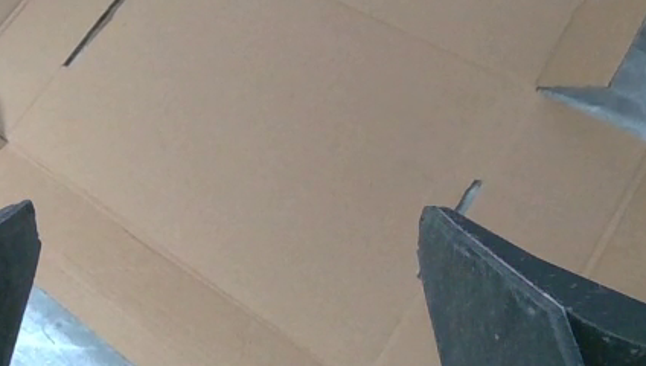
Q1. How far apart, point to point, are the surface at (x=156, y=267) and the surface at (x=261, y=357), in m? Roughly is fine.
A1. 0.08 meters

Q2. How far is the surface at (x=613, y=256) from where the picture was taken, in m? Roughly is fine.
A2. 0.33 meters

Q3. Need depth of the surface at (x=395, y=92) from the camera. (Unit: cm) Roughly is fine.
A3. 37 centimeters

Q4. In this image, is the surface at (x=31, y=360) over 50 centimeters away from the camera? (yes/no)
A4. no

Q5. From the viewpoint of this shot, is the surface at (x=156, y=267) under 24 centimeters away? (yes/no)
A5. no

